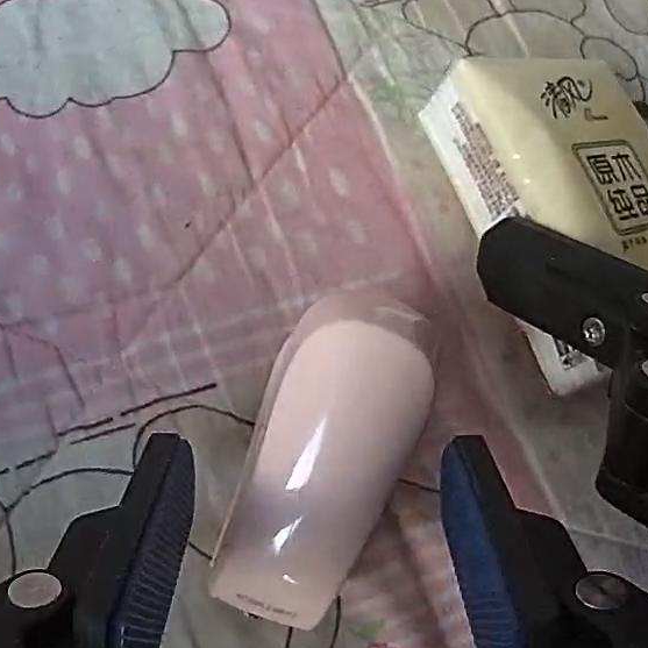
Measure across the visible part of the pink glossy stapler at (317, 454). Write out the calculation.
Actual span ≈ 2.7 cm
Endpoints: (253, 426), (394, 488)
Span in the image = √((394 - 253)² + (488 - 426)²) = 154 px
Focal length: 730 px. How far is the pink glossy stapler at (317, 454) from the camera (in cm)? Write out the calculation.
Depth = focal length · actual span / span in the image = 730 · 2.7 / 154 = 12.8 cm
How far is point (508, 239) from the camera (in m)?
0.14
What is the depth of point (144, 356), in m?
0.14
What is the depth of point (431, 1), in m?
0.19
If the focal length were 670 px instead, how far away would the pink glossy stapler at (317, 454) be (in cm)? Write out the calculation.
Depth = focal length · actual span / span in the image = 670 · 2.7 / 154 = 11.7 cm
